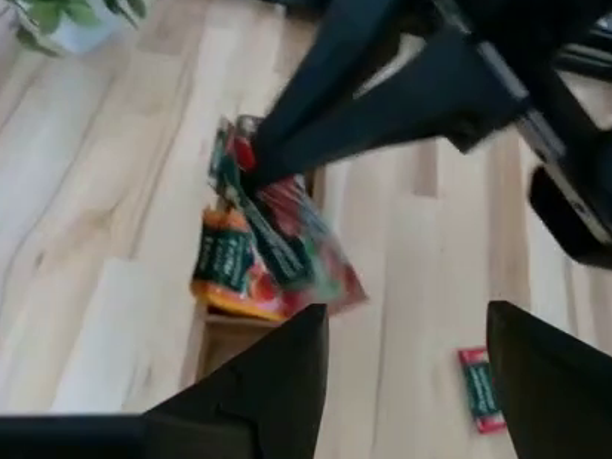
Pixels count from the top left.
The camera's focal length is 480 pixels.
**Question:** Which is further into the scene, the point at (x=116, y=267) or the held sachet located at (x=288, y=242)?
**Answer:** the point at (x=116, y=267)

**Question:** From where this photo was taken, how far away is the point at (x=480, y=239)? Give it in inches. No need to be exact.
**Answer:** 17 inches

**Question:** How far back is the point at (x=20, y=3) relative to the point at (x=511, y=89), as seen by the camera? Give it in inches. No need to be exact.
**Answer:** 10 inches

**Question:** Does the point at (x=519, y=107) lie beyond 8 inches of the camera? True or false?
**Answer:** false

